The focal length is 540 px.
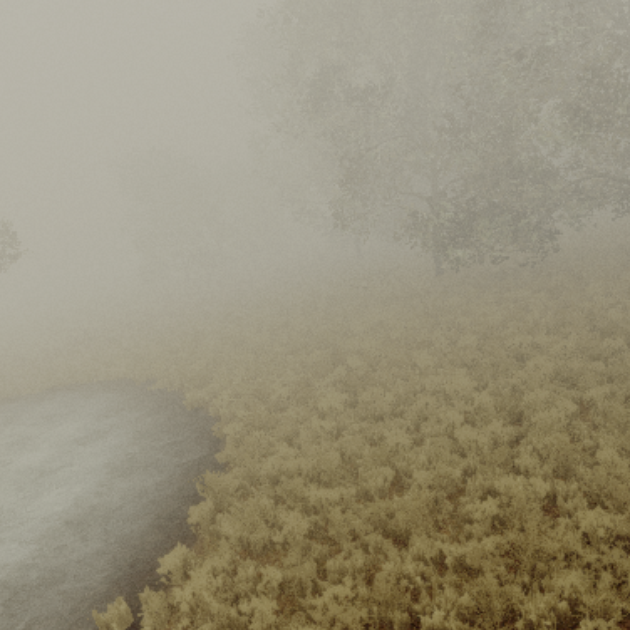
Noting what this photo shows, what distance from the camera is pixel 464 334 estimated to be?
16.8m

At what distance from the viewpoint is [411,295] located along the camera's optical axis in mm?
24450

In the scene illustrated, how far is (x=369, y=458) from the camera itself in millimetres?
9099

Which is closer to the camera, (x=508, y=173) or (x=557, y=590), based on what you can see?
(x=557, y=590)

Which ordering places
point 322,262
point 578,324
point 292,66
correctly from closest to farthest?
point 578,324
point 292,66
point 322,262

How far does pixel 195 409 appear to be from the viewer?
15053 mm

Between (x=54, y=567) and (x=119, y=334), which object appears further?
(x=119, y=334)

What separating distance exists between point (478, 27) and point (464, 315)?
9.27 m

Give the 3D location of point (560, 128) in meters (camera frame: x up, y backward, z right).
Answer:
(6.58, -20.79, 8.77)

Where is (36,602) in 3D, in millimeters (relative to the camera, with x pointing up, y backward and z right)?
(-4342, -7421, -4215)

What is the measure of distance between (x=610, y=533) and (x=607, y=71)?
55.3 ft

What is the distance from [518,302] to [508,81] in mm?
7439

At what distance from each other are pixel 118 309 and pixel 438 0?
28501 mm

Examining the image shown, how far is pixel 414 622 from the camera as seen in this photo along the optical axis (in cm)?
597

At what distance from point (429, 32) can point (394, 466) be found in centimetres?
2208

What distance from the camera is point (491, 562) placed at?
670cm

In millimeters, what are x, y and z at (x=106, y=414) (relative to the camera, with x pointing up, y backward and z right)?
(-3165, -16127, -6549)

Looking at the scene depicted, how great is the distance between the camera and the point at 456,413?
10312 mm

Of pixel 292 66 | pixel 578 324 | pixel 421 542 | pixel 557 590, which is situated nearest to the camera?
pixel 557 590
